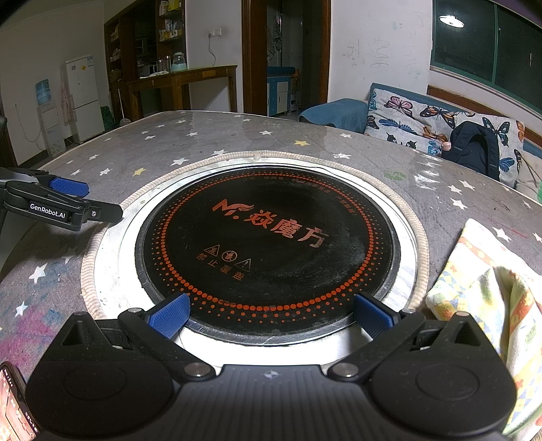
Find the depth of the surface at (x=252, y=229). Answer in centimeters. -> about 20.5 cm
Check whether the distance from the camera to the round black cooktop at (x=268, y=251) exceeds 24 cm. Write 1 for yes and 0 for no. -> 0
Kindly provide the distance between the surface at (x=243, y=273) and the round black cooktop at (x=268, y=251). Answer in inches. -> about 1.1 in
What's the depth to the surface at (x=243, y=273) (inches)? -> about 6.6 in
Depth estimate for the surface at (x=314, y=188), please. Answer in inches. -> about 10.2 in
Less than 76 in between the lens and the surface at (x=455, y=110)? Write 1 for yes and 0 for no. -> 1
